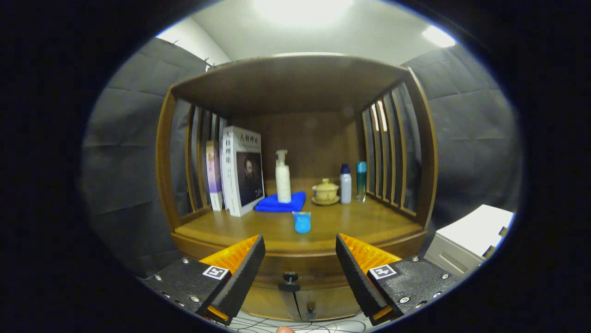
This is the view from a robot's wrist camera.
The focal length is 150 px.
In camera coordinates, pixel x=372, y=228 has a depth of 10 inches.
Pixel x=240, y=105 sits 16 inches from the camera.
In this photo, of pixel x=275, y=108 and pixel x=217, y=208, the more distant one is pixel x=275, y=108.
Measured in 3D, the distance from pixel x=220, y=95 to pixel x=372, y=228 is 20 inches.
